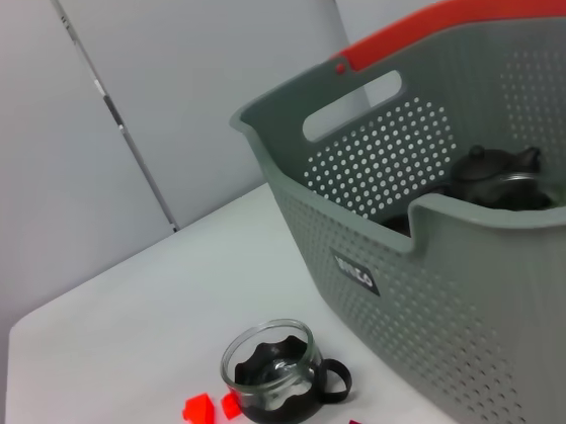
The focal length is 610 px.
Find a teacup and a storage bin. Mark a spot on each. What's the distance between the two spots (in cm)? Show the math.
Teacup: at (275, 374), depth ≈ 48.2 cm
Storage bin: at (446, 281), depth ≈ 30.5 cm
Offset across the image ≈ 12.6 cm
Depth offset = 48.2 - 30.5 = 17.7 cm
Straight-line distance = √(offset across the image² + depth offset²) = √(12.6² + 17.7²) = 21.7 cm
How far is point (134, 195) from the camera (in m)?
0.81
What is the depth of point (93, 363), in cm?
63.6
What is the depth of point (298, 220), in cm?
48.6
